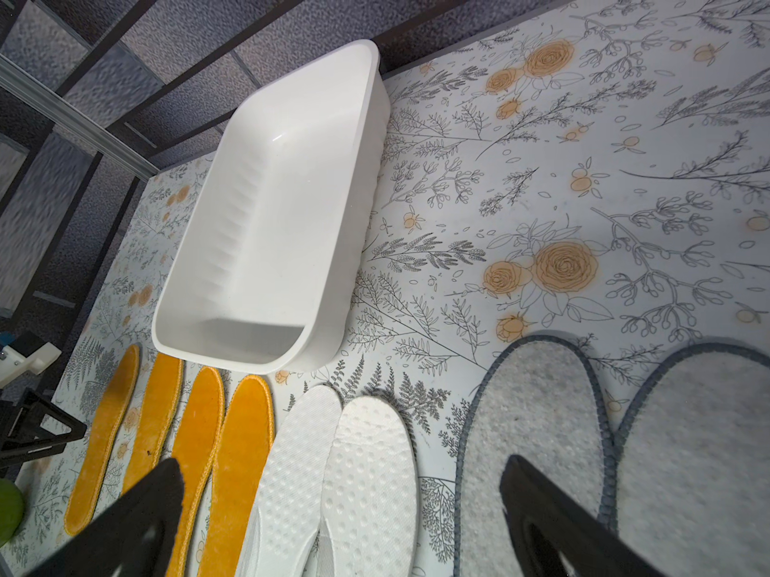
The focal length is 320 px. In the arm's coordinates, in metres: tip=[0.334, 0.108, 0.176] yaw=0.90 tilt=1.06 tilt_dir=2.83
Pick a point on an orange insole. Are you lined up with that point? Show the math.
Orange insole: pixel (246, 437)
Spot straight below the gripper: (466, 478)
Error right in the image ≈ -0.209 m
Error up in the image ≈ 0.032 m
Image right, in the arm's axes = (cos(yaw), sin(yaw)) = (cos(0.90), sin(0.90)) = (0.622, 0.783)
Image up, in the arm's axes = (-sin(yaw), cos(yaw)) = (-0.783, 0.622)
Move = error right · image right + error up · image up = -0.209 · (0.622, 0.783) + 0.032 · (-0.783, 0.622) = (-0.155, -0.144) m
Target = tip + move = (0.334, 0.108) + (-0.155, -0.144) = (0.179, -0.036) m
Length of the move = √((-0.155)² + (-0.144)²) = 0.212 m
Lined up (within 0.02 m)? 0.212 ≥ 0.02, so no
